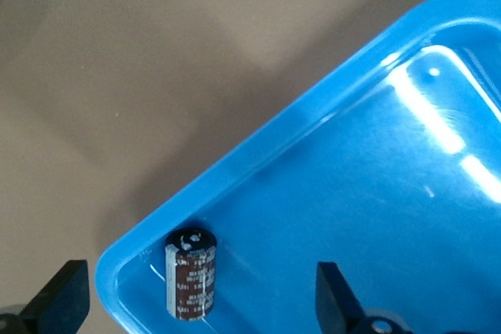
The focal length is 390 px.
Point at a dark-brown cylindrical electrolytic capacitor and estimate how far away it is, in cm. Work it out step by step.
Position in the image: (192, 274)
Edge pixels: (190, 227), (190, 320)
Size in the image = 320 - 227 = 93 px
Actual size ~ 5.4 cm
Depth = focal length * actual size / size in the image = 390 * 5.4 / 93 = 22.6 cm
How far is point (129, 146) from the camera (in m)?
0.23
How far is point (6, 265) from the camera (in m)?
0.28
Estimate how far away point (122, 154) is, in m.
0.23
